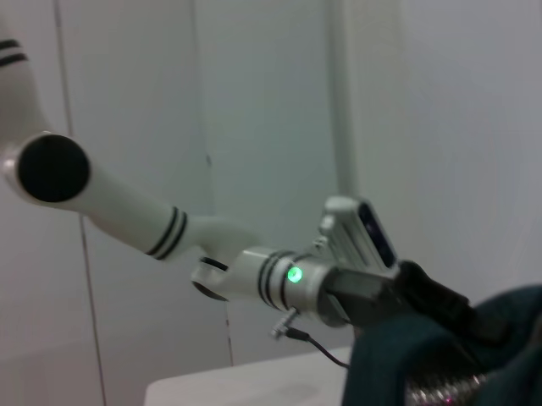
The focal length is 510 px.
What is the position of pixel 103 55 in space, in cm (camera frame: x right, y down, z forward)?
(-49.5, -42.9, 148.0)

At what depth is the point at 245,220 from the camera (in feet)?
4.88

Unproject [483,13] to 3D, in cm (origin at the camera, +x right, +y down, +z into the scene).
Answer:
(31.7, -29.5, 79.6)

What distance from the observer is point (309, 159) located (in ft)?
4.81

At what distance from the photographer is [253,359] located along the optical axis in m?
1.57

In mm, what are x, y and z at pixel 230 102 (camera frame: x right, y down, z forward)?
(-132, -295, 1480)

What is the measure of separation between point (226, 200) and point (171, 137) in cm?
24.4

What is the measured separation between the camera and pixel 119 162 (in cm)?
149.7

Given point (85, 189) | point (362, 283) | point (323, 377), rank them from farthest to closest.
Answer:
point (323, 377), point (85, 189), point (362, 283)

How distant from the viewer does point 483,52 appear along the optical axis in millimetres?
805

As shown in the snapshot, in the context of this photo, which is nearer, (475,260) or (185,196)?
(475,260)

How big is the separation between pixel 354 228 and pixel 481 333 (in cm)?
18.4

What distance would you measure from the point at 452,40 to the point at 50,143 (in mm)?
688

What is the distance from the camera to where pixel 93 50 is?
4.844 feet

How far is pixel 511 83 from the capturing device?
2.467 feet

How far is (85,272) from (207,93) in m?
0.63

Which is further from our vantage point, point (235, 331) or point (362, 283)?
point (235, 331)

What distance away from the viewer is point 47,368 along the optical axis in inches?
59.76

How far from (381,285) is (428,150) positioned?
2.209 ft

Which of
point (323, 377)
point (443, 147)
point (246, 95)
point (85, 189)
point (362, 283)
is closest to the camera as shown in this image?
point (362, 283)

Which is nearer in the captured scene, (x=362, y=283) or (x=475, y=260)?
(x=362, y=283)

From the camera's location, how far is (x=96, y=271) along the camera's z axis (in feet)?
4.96

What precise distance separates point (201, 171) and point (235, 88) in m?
0.26
